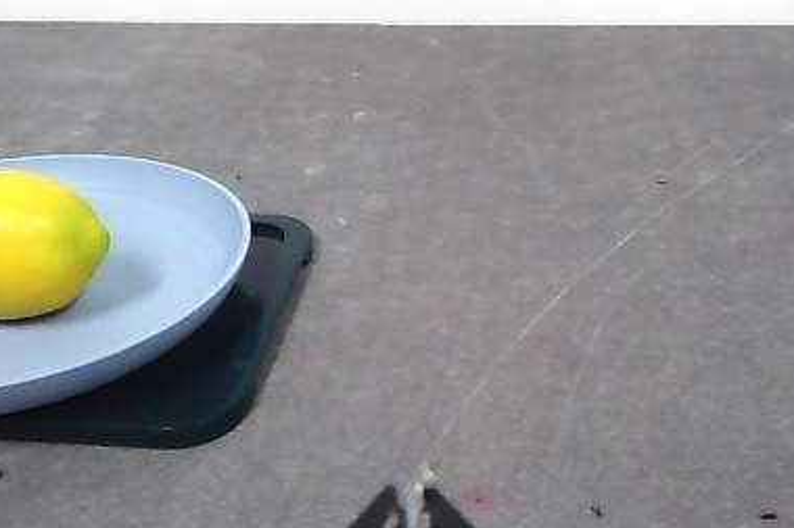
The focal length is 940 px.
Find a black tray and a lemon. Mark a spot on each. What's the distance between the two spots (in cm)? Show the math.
Black tray: at (191, 395), depth: about 33.8 cm
Lemon: at (1, 243), depth: about 33.9 cm
Difference in the image plane: about 8.8 cm
Depth difference = 33.9 - 33.8 = 0.1 cm
Straight-line distance = sqrt(difference in the image plane^2 + depth difference^2) = sqrt(8.8^2 + 0.1^2) = 8.8 cm
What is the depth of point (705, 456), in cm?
31.6
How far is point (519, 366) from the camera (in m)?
0.361
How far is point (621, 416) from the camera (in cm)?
33.5
